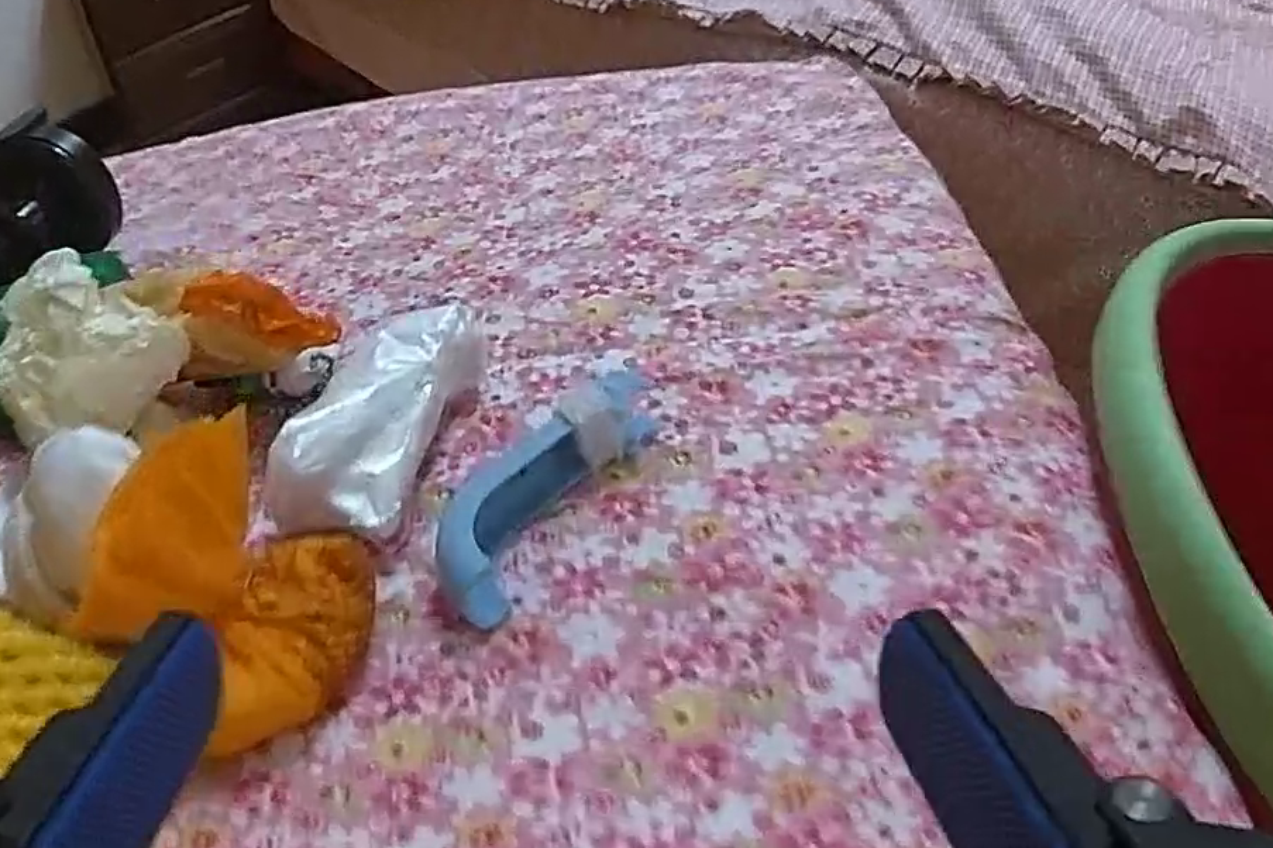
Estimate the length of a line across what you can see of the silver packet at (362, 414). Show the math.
Physical span ~ 3.1 cm
Edge pixels: (321, 390), (428, 452)
Span in the image = sqrt((428 - 321)**2 + (452 - 390)**2) = 124 px
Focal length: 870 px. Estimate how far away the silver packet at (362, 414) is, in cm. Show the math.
Distance from the camera = focal length * physical span / span in the image = 870 * 3.1 / 124 = 21.8 cm
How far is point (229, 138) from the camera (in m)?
0.426
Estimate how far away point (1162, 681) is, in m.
0.146
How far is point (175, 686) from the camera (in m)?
0.096
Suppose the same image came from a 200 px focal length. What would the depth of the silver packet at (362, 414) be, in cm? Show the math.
Distance from the camera = focal length * physical span / span in the image = 200 * 3.1 / 124 = 5.0 cm
